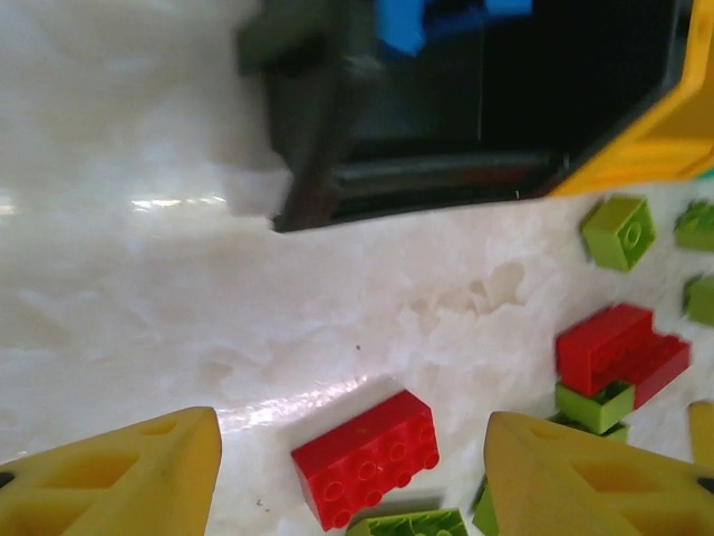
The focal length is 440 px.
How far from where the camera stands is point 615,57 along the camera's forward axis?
0.14 metres

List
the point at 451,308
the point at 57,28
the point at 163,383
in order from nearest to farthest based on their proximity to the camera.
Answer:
the point at 57,28 → the point at 163,383 → the point at 451,308

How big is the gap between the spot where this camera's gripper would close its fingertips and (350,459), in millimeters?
102

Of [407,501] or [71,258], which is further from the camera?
[407,501]

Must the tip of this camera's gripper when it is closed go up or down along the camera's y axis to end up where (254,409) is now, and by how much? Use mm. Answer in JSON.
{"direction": "down", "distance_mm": 22}

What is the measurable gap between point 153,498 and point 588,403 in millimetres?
260

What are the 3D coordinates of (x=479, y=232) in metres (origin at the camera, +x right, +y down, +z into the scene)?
(0.064, -0.019, 0.217)

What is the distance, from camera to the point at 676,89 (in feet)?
0.45

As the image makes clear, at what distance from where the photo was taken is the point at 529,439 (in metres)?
0.08

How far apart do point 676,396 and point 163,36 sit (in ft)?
1.45

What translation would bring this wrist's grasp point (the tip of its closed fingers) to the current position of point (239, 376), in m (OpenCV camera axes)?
(-0.044, 0.007, 0.079)

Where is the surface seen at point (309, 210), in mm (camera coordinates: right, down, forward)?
(-12, -18, 127)

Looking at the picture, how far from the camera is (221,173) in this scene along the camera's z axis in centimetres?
15.3

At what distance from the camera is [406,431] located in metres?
0.20

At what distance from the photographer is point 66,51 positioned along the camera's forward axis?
125 millimetres

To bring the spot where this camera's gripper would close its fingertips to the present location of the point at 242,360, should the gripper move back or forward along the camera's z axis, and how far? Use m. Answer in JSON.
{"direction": "forward", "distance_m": 0.078}

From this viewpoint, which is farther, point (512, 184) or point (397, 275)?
point (397, 275)

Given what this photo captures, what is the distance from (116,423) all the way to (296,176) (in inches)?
4.38

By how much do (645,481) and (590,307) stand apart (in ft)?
0.78

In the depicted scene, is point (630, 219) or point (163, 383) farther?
point (630, 219)

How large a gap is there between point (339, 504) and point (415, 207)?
5.04 inches

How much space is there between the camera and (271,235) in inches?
6.56

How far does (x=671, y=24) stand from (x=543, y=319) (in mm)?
165

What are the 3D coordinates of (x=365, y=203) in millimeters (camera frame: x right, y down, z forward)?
(5, -22, 141)

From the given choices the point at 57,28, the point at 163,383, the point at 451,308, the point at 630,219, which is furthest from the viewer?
the point at 630,219

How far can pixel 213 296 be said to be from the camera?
0.16 metres

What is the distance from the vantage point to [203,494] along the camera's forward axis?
0.09 metres
